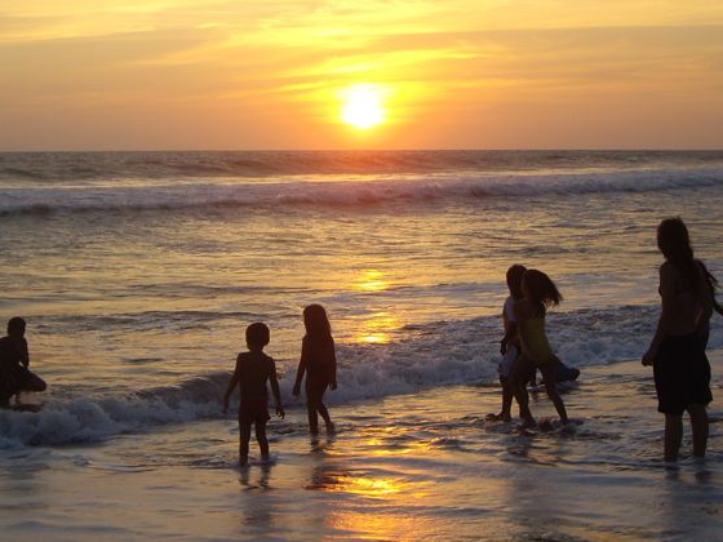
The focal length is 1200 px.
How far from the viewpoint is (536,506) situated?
6.73 metres

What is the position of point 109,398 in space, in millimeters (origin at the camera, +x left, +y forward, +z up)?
(2182, 10328, -1099)

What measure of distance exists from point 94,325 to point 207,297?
3.11 metres

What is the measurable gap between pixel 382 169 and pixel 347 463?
6337 centimetres

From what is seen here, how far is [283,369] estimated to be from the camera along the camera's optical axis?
477 inches

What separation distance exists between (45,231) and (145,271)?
340 inches

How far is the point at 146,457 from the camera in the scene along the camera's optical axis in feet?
28.6

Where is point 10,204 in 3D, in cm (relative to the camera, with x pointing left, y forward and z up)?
(987, 3361, 187)

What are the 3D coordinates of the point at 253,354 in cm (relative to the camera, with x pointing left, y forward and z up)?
(75, 837, -58)

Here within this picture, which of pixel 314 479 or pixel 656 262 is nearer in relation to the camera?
pixel 314 479

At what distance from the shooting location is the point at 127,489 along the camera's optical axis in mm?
7567

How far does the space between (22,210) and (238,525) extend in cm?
2764

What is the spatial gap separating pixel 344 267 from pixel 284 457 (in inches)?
538

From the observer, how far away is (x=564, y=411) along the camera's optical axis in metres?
9.25

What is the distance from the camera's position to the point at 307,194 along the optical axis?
41706 millimetres

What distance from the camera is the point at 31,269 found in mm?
21409

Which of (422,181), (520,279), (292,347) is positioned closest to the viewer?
(520,279)

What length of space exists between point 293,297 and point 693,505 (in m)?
11.4

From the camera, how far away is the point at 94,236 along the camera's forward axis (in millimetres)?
28390

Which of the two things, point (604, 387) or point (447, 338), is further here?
point (447, 338)

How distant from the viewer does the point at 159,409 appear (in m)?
10.3

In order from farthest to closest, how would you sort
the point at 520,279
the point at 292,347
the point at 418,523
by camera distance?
1. the point at 292,347
2. the point at 520,279
3. the point at 418,523

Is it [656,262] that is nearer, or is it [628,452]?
[628,452]
